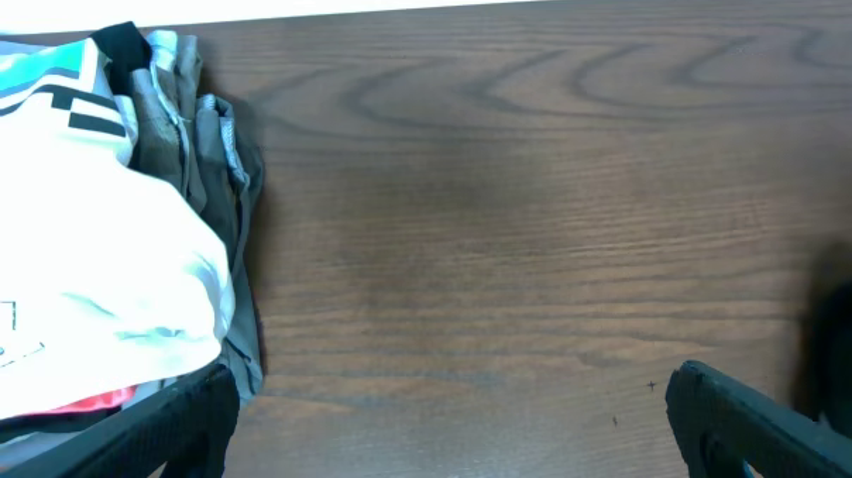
Prompt: The gripper needs to line up with the black garment near (58, 420); what side-to-side move does that take?
Response: left: 20.8 cm

Prompt: the depth at the black garment near (58, 420)?
Response: 23.8 cm

Prompt: From what the wrist cam shows, up or down to be dead-on the black garment near (58, 420)?
Response: down

